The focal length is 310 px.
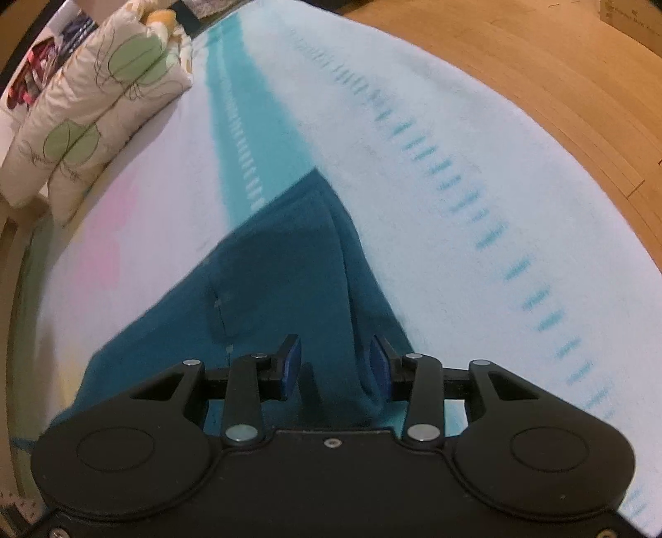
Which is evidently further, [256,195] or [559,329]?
[256,195]

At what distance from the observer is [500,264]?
18.4cm

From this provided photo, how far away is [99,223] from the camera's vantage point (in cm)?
48.4

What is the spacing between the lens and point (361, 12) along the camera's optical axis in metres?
1.027

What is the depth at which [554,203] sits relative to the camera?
0.585 ft

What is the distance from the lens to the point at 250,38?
0.500 m

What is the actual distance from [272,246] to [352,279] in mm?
71

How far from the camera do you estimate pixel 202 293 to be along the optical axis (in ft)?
0.833

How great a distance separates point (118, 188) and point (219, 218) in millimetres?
368

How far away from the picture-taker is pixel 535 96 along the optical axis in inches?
22.99

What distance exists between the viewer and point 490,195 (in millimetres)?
201

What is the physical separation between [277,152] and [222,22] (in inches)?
31.33

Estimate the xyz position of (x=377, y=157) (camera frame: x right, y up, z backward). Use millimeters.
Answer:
(36, 102, -252)

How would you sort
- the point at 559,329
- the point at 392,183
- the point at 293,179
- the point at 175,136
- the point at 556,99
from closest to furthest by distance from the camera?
1. the point at 559,329
2. the point at 392,183
3. the point at 293,179
4. the point at 175,136
5. the point at 556,99

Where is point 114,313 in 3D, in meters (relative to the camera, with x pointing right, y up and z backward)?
(-0.309, -0.053, -0.352)

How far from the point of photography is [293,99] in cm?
33.4

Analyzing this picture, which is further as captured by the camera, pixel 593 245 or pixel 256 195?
pixel 256 195

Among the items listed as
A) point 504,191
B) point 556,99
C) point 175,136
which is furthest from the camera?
point 556,99

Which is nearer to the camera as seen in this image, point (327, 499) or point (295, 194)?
point (327, 499)

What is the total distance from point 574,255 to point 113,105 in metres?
0.786

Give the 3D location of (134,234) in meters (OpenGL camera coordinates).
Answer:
(-0.300, 0.062, -0.390)

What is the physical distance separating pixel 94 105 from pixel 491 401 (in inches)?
29.90

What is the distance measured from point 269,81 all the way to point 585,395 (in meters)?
0.498
